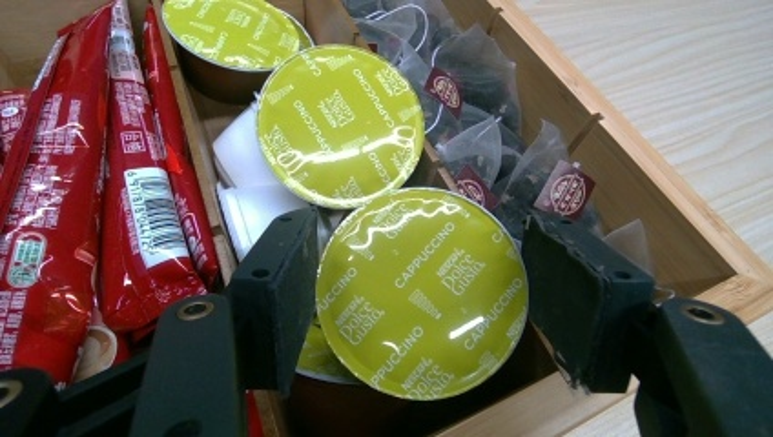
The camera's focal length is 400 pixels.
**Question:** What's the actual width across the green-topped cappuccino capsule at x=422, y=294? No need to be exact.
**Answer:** 4 centimetres.

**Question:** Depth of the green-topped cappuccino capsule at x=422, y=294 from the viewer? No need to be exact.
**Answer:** 8 centimetres.

